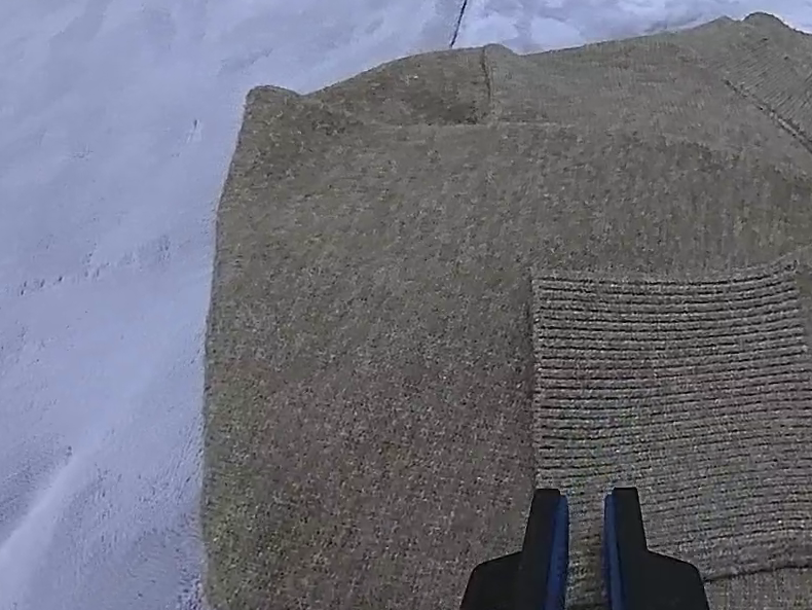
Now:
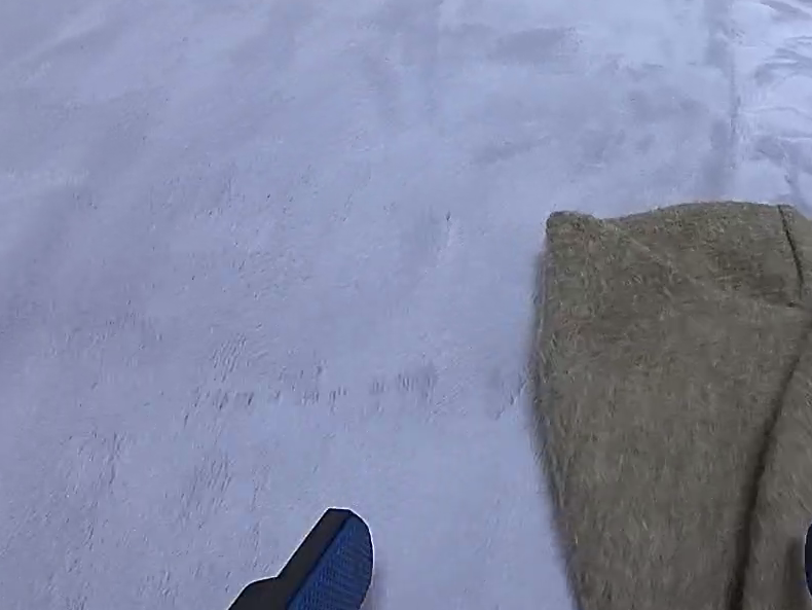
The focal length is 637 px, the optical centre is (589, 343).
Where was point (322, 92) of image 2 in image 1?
[115, 51]
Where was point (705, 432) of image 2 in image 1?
[344, 237]
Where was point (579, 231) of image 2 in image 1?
[258, 99]
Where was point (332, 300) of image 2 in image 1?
[102, 201]
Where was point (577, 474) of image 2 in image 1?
[224, 284]
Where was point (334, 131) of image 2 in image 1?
[119, 78]
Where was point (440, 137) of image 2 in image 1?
[198, 62]
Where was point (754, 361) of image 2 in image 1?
[411, 175]
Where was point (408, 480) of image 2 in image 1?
[135, 320]
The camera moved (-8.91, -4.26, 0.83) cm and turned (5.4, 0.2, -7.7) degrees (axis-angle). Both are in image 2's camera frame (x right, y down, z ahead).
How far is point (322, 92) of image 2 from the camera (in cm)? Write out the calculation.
Same point in image 1: (115, 51)
Lens distortion: too large to triangulate
Depth ~ 19.1 cm
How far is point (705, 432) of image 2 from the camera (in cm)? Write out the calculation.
Same point in image 1: (344, 237)
Lens distortion: too large to triangulate
Depth ~ 15.0 cm
